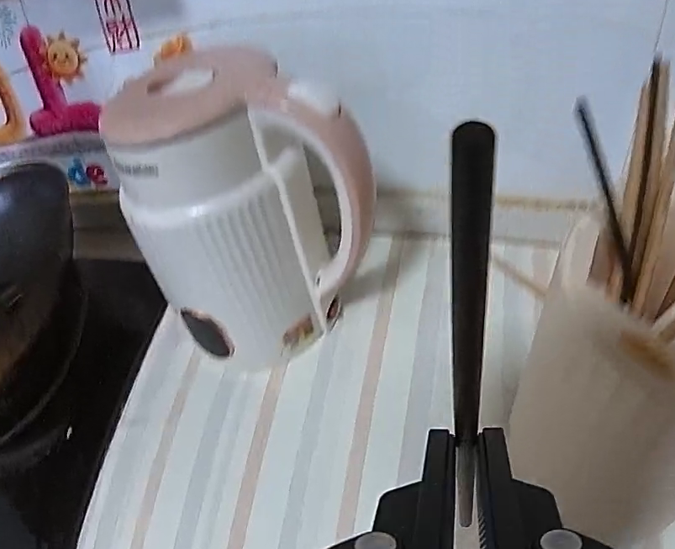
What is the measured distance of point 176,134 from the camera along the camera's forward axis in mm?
264

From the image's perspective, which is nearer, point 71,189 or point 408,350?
point 408,350

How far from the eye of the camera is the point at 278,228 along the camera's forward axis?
0.328 metres

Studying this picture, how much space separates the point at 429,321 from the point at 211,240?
192 millimetres

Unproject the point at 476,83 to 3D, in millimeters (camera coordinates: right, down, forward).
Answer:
(100, -147, 363)

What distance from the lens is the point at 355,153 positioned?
29.0 cm

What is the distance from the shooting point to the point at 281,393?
15.21 inches

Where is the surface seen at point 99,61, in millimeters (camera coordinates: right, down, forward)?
(-231, -193, 414)

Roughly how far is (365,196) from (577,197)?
0.222 m

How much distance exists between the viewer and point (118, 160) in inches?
11.06

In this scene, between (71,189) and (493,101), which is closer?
(493,101)

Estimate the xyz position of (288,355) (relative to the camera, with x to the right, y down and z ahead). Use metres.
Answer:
(-0.039, 0.062, 0.397)

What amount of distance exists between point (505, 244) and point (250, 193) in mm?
257

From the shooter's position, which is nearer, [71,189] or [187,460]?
[187,460]

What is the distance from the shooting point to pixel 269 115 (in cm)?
27.6

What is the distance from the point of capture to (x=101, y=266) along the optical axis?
49.5 cm

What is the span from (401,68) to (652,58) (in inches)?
7.51

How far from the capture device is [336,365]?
396 mm

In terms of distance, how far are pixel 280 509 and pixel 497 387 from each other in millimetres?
183

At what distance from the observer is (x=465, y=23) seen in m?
0.330

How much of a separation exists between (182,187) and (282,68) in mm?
160
